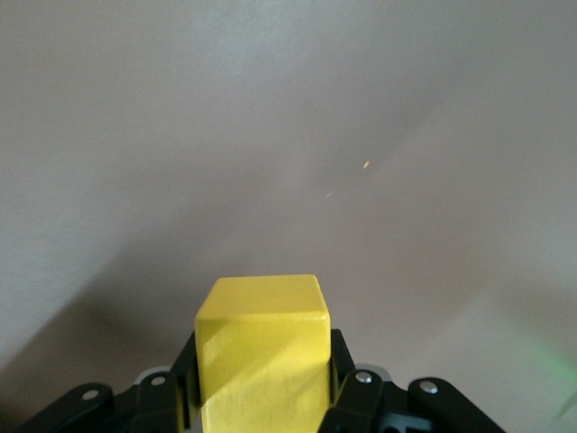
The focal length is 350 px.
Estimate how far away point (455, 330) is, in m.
0.409
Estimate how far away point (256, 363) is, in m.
0.124
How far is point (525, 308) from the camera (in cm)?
42.2
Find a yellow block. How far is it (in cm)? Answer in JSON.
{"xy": [261, 327], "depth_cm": 12.4}
